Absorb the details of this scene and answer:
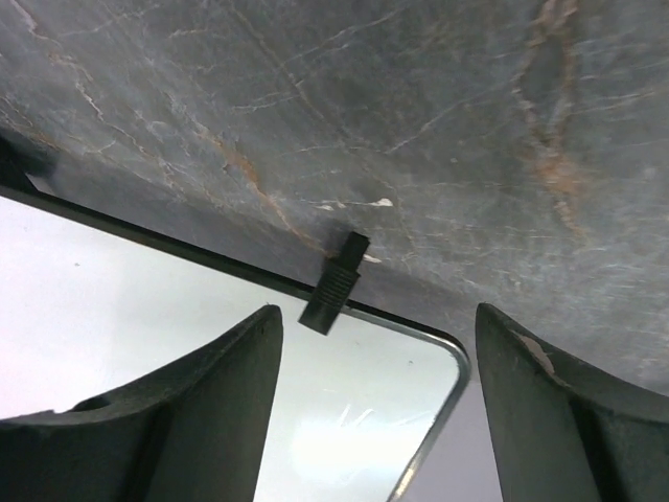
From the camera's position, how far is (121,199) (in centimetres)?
22.1

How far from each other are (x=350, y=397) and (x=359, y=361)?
0.077ft

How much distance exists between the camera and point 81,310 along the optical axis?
21.3cm

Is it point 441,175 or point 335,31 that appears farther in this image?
point 441,175

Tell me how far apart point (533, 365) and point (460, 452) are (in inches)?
12.61

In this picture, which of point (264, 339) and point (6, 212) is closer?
point (264, 339)

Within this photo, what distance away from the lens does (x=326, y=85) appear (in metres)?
0.109

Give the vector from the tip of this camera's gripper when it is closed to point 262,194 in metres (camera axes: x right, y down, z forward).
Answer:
(-0.040, -0.040, 0.022)

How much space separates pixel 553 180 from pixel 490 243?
0.042 metres

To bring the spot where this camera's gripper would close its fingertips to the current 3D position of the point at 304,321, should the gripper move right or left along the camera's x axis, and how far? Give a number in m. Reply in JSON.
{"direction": "left", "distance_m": 0.025}

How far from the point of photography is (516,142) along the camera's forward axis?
10.4 centimetres

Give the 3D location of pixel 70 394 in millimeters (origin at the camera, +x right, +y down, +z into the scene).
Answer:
(-134, 73, 245)

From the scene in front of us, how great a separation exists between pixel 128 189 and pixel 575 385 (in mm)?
196

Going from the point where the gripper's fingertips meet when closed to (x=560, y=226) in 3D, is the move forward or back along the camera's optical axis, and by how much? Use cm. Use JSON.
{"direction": "back", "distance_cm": 2.1}

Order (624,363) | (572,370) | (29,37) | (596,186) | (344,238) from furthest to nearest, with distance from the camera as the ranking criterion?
(624,363) → (344,238) → (29,37) → (596,186) → (572,370)

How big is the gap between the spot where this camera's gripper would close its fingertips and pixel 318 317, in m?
0.032

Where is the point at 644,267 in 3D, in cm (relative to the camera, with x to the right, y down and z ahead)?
(9.8, 0.5, 13.2)

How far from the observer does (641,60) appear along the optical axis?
7.5 centimetres

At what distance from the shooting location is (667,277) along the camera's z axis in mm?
133

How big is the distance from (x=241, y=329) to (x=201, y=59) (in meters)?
0.068

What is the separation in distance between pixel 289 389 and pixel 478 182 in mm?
142

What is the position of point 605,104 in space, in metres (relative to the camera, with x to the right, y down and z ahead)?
(0.055, -0.030, 0.086)

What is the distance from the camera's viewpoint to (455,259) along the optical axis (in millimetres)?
169

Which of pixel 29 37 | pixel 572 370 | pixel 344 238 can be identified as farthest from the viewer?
pixel 344 238

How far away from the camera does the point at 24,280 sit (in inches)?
8.24

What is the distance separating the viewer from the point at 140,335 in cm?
21.5
